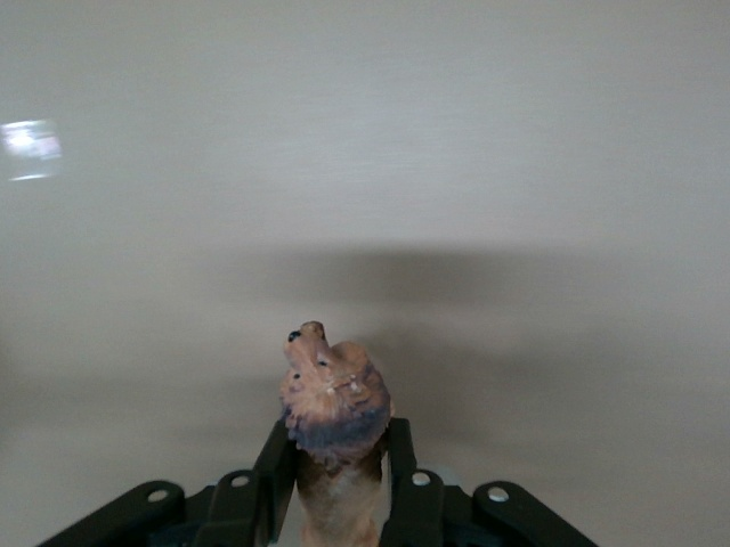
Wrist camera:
Camera-wise, the spot at pixel (123, 423) or the lion statue located at (332, 399), which is closer?
(A) the lion statue located at (332, 399)
(B) the spot at pixel (123, 423)
=> A
How much is the distance from the spot at pixel (703, 471) to the lion statue located at (332, 399)?
(A) 0.45 metres
(B) 0.23 metres
=> B
For this image, determine the depth of the spot at pixel (703, 471).
(A) 0.11 metres
(B) 0.23 metres
=> B
distance camera the spot at pixel (73, 217)
(A) 0.40 metres
(B) 0.24 metres
=> B
If I'm looking through this camera, how far away is the spot at pixel (338, 80)?
(A) 0.22 metres
(B) 0.11 metres
(C) 0.06 metres
(D) 0.03 metres
=> A
Camera-to-spot at pixel (286, 205) range?
(A) 0.14 metres
(B) 0.23 metres
=> B
How much distance separates the camera from the spot at pixel (173, 214)?
(A) 0.24 metres
(B) 0.47 metres
=> A
